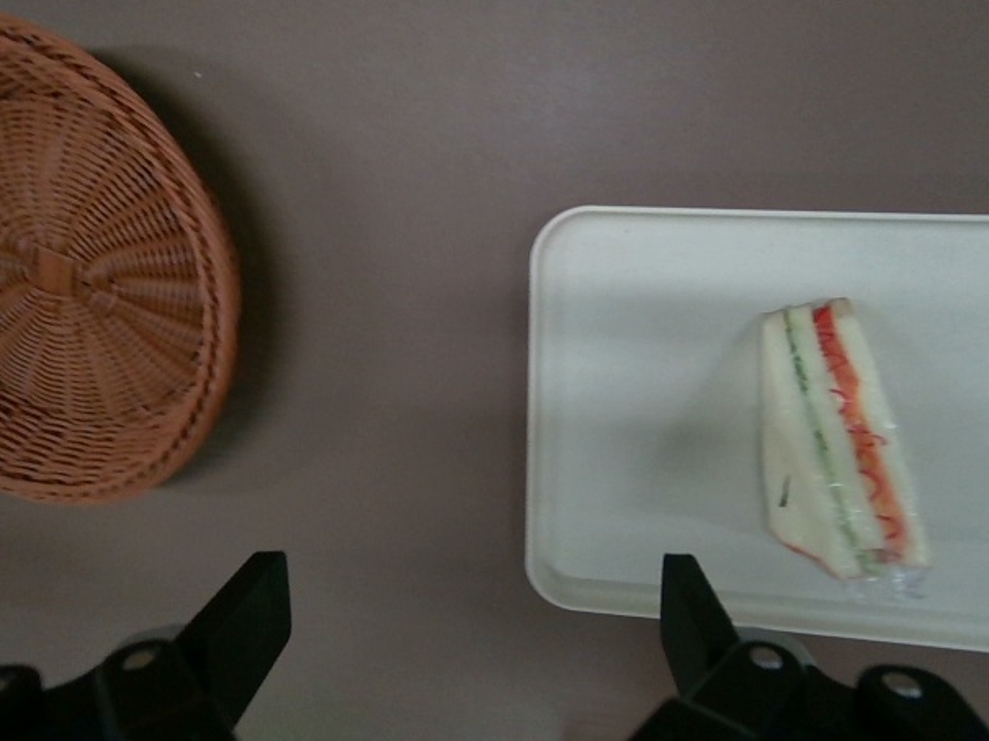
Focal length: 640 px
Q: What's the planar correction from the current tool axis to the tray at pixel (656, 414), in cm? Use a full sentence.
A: To line the gripper up with the tray at pixel (656, 414) in its own frame, it should move 9.3 cm to the right and 2.1 cm down.
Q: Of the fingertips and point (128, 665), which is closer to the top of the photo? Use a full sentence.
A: The fingertips are closer to the top edge than point (128, 665).
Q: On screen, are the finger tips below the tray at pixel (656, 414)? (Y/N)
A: Y.
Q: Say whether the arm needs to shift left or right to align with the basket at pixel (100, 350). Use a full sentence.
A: The side of the gripper that the basket at pixel (100, 350) is on is the left.
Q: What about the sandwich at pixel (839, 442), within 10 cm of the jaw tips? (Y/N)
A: N
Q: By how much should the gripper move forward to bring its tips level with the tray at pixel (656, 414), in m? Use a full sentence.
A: Projected onto the approach axis, the distance from the fingertips to the tray at pixel (656, 414) comes to 0.228 m.
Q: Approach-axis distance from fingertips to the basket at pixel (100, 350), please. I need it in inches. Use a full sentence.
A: The approach depth from the fingertips to the basket at pixel (100, 350) is about 10.4 in.
